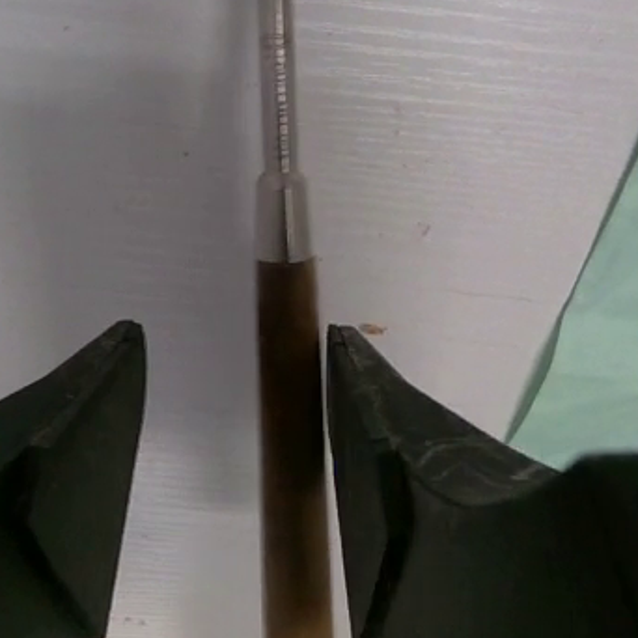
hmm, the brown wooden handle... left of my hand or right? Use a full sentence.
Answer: In the photo, the brown wooden handle is found to the right of the gripper.
